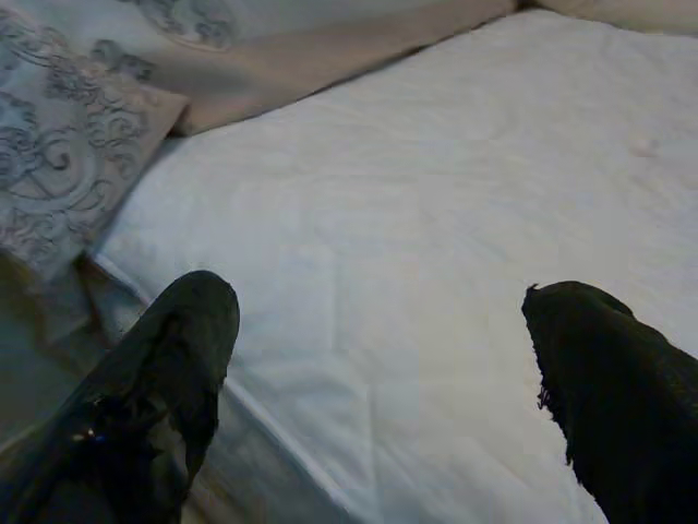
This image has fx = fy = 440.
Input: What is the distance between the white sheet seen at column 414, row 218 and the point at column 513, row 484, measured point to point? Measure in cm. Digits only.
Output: 24.5
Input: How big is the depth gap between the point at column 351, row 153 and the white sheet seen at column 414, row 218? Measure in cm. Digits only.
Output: 8.4
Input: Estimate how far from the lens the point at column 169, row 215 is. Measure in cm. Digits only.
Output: 42.5
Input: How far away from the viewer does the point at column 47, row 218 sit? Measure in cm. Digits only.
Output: 37.2
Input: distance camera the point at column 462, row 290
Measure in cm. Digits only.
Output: 36.7
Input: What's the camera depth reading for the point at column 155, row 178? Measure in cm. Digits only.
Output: 45.4
